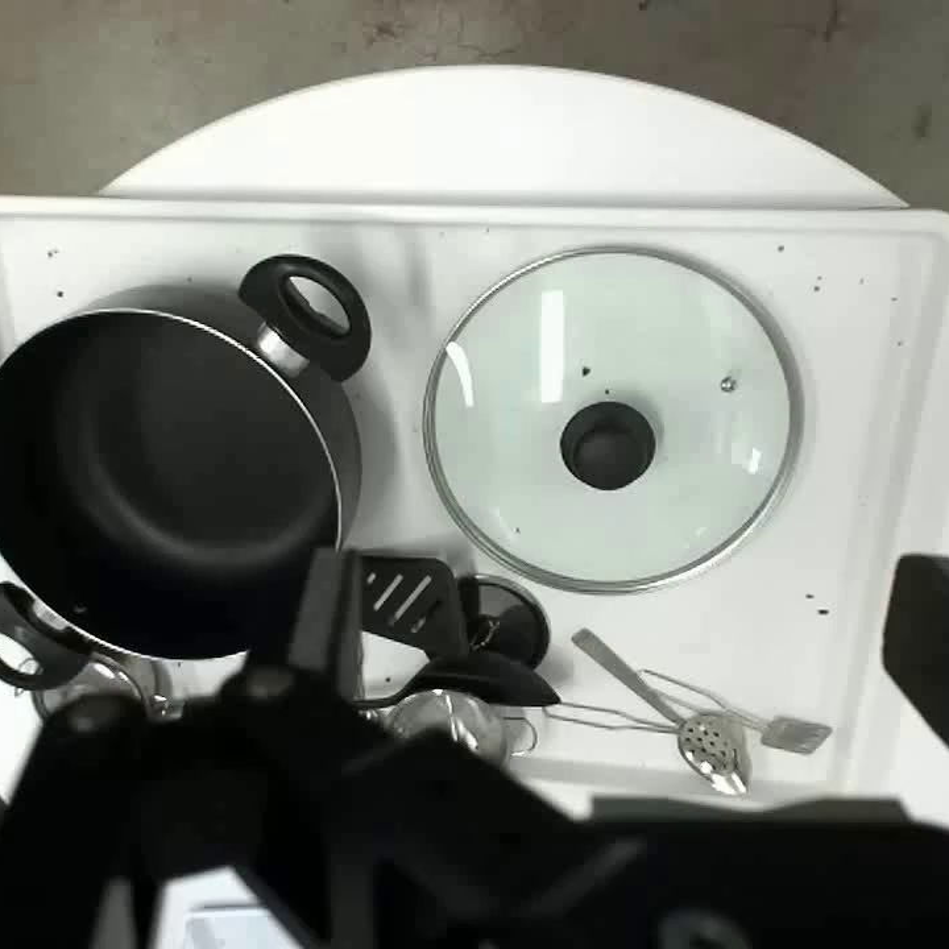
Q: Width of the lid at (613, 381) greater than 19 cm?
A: yes
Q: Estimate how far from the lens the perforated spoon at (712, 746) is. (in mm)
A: approximately 742 mm
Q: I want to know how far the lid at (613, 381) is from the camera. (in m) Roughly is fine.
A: approximately 0.64 m
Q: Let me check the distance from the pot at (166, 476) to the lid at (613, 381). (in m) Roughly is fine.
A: approximately 0.34 m
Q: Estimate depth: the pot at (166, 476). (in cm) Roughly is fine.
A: approximately 73 cm
